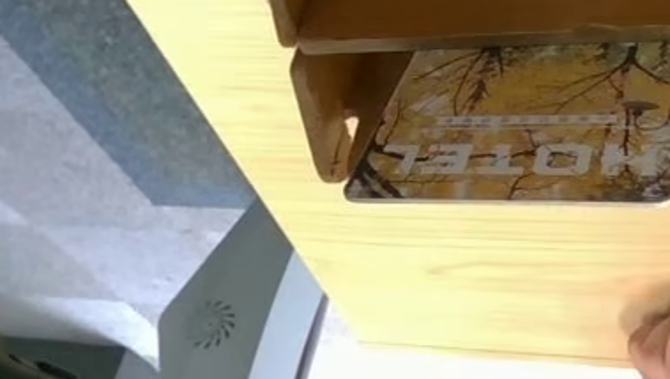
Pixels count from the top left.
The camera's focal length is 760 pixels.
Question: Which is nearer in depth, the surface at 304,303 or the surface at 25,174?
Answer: surface at 304,303

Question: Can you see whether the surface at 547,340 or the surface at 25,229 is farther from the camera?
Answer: surface at 25,229

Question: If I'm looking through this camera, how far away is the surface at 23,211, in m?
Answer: 2.53

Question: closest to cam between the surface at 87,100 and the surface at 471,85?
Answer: surface at 471,85

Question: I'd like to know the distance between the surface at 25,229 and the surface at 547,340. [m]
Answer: 2.39

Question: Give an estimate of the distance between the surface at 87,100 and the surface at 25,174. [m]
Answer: 0.51

